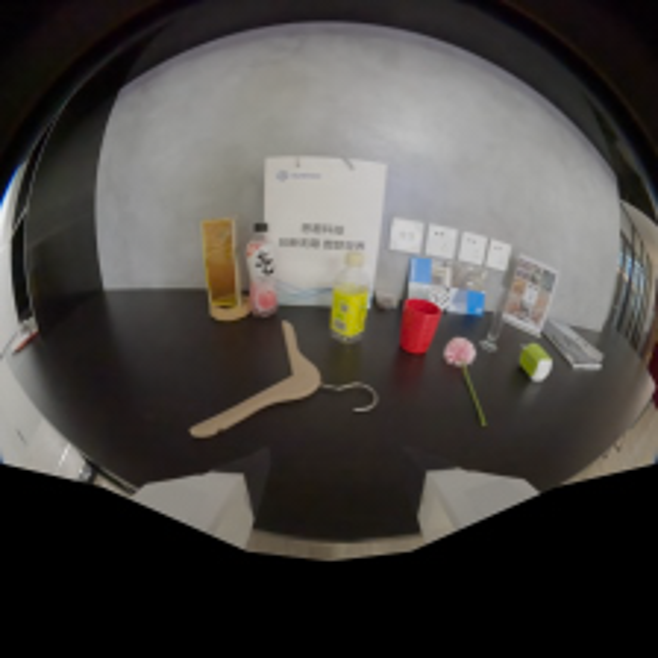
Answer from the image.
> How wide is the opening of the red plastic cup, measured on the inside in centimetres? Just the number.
5.9
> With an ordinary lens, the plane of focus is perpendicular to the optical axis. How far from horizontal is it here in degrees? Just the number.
60
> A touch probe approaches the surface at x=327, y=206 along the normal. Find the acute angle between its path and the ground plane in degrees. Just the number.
4
